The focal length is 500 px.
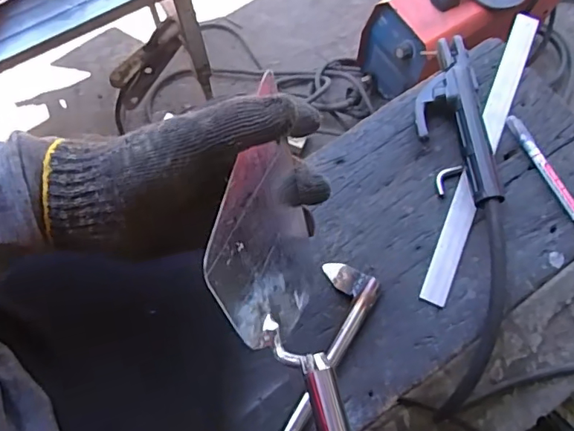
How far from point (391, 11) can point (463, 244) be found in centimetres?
48.3

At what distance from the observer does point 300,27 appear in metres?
1.031

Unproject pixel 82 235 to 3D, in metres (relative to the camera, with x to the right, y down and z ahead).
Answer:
(-0.124, 0.012, 0.306)

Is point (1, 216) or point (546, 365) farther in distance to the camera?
point (546, 365)

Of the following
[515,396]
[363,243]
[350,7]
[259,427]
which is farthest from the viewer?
[350,7]

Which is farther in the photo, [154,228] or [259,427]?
[259,427]

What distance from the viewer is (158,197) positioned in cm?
29.8

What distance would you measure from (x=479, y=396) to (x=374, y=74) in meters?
0.587

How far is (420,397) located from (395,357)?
31.9 cm

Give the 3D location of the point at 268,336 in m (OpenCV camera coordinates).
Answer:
(-0.011, 0.075, 0.311)

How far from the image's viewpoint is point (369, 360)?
0.483 m

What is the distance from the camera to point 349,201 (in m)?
0.531

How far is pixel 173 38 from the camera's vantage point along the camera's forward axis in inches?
28.87

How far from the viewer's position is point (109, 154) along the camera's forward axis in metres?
0.294

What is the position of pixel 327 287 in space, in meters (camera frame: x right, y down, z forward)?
(0.040, 0.072, 0.503)

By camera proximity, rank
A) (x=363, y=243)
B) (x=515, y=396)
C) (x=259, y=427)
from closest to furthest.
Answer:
(x=259, y=427)
(x=363, y=243)
(x=515, y=396)

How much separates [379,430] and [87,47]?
0.911 metres

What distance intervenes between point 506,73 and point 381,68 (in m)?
0.399

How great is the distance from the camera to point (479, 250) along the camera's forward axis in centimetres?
51.2

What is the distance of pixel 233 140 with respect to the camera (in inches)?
11.05

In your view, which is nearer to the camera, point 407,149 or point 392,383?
point 392,383

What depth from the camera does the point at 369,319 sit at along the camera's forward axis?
1.629 feet

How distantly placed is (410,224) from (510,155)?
13.8cm
